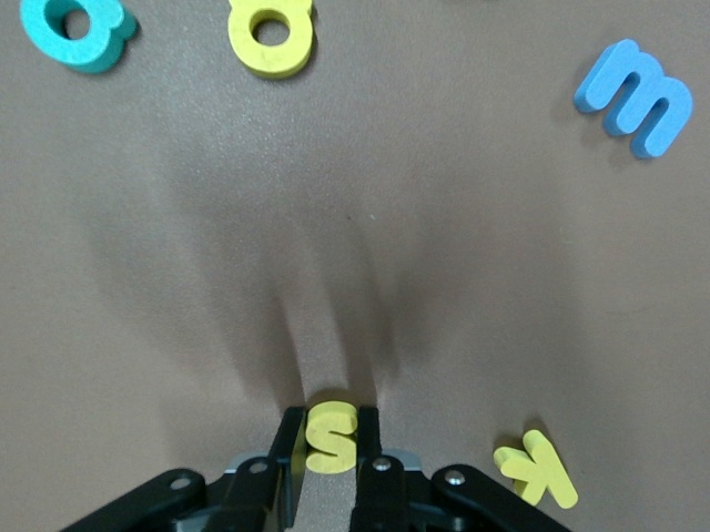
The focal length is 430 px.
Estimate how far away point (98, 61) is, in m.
0.125
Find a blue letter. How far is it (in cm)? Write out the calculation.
Pixel: (634, 99)
Edge pixels: (593, 65), (679, 133)
Size in the image = √((679 - 593)² + (133 - 65)²) = 110 px
Physical size ≈ 3.8 cm
Distance = focal length × physical size / size in the image = 430 × 3.8 / 110 = 14.9 cm
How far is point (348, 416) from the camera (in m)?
0.151
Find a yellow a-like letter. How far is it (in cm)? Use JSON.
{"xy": [270, 36], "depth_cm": 13.4}
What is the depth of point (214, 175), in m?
0.140
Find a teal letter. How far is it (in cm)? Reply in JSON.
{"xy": [78, 28], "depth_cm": 12.8}
